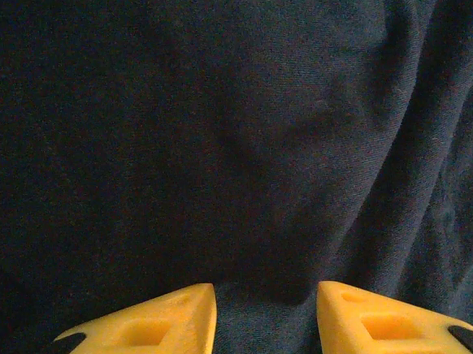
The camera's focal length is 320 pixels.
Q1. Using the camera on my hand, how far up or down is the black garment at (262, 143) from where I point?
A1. Up: 4 centimeters.

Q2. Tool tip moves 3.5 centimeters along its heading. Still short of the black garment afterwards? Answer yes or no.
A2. No.

